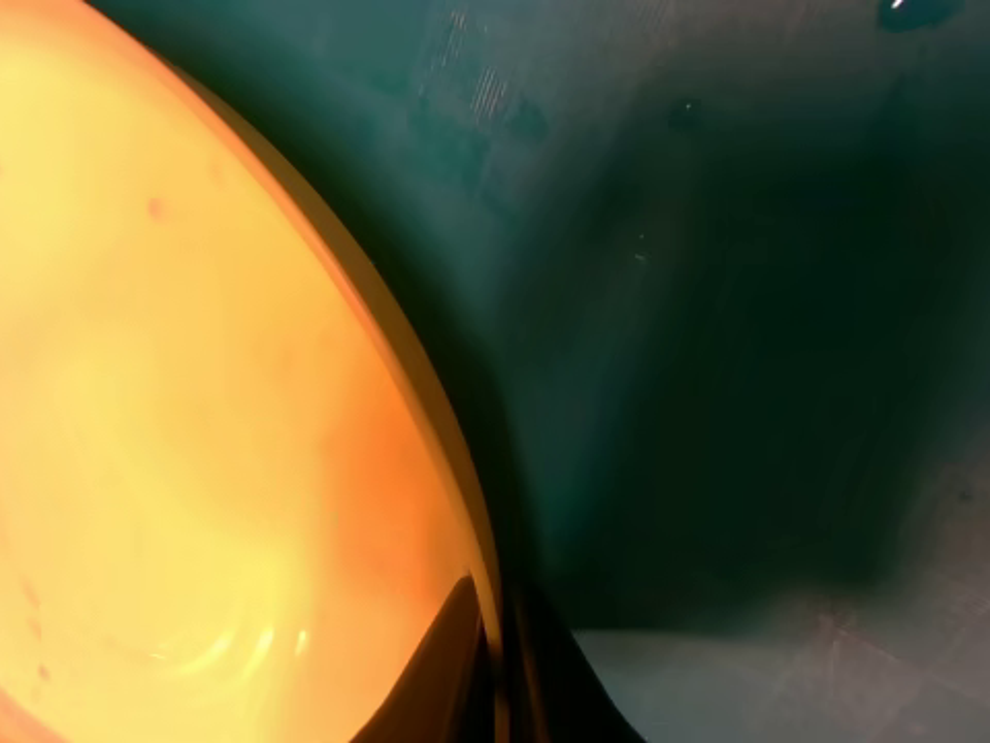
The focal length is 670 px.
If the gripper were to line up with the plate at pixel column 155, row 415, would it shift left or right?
left
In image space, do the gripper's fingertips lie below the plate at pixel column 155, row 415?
yes
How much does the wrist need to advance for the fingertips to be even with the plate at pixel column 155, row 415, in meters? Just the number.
0.025
